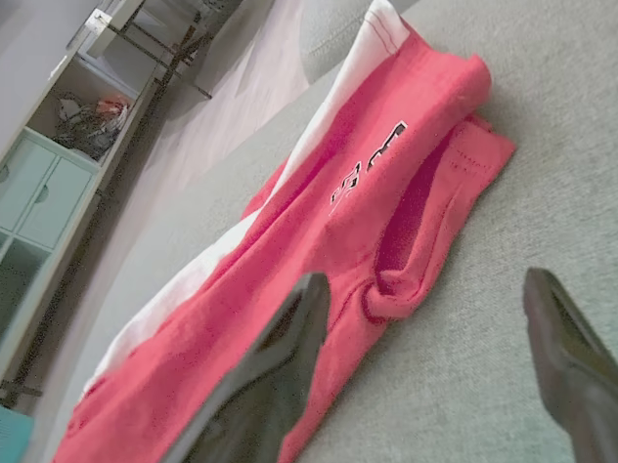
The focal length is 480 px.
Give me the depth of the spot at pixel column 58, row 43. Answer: 262.7cm.
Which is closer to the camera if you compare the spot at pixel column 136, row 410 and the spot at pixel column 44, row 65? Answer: The spot at pixel column 136, row 410.
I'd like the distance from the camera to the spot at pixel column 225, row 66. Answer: 223.2cm.
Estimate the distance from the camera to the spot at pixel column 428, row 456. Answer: 16.1cm.
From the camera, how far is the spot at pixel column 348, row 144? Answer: 26.7cm.
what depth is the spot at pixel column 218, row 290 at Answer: 24.9cm.
